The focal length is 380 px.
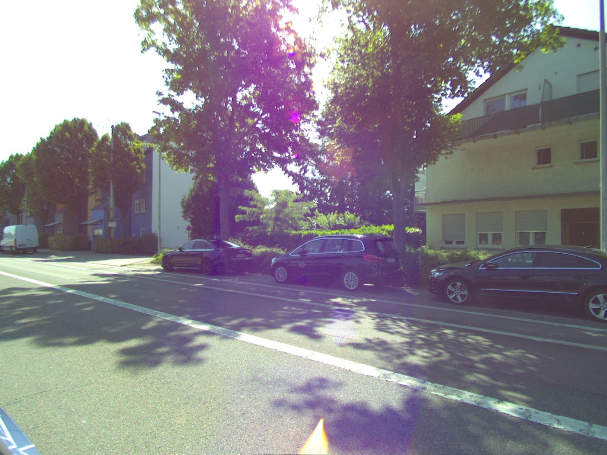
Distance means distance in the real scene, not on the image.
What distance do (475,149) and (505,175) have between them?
1.92 m

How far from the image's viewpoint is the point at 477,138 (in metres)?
17.6

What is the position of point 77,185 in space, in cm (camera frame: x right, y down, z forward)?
(-2289, -414, 3793)

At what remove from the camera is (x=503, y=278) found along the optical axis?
831 centimetres

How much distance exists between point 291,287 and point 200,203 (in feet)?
49.6

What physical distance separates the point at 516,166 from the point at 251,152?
12.8 m

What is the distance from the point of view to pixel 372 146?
39.9 feet

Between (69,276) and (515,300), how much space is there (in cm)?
1411

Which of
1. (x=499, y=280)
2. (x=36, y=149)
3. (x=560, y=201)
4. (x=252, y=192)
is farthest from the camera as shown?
(x=36, y=149)

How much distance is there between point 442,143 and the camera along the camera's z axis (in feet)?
37.7

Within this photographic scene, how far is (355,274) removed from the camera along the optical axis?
10707 millimetres

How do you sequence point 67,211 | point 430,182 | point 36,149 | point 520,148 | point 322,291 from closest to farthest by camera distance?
point 322,291 → point 520,148 → point 430,182 → point 36,149 → point 67,211

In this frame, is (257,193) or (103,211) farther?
(103,211)

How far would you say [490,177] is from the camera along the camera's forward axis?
1835cm

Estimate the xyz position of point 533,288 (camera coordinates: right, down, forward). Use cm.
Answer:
(474, 122, 789)

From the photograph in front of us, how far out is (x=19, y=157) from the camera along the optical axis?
53336 millimetres

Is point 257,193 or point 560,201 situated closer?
point 560,201

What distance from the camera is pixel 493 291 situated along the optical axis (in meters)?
8.34

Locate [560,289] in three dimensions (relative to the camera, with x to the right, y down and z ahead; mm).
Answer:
(5123, 1198, 7647)

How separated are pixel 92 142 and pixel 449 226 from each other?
1425 inches

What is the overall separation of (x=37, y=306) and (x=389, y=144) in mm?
10293

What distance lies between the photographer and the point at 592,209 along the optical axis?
50.6 feet

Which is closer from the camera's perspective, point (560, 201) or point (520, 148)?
point (560, 201)
